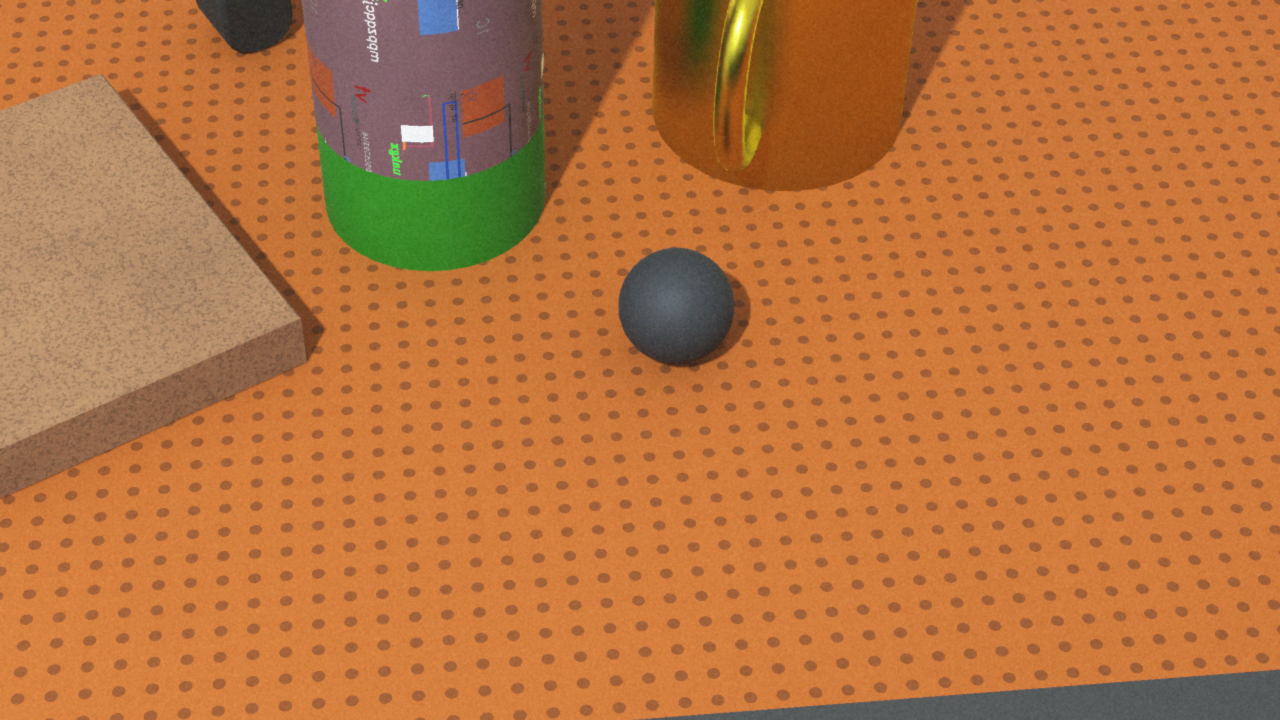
The photo places the mug near column 795, row 87 at a depth of 72.9 centimetres.
Of point column 611, row 719 and point column 353, row 165, the one nearer the lens is point column 611, row 719.
The camera sees the ball near column 676, row 306 at a depth of 67.6 centimetres.
The camera sees point column 27, row 412 at a depth of 65.4 centimetres.
Point column 147, row 375 appears at a camera distance of 66.6 centimetres.
In this image, the depth of point column 99, row 309 is roughly 68.5 centimetres.
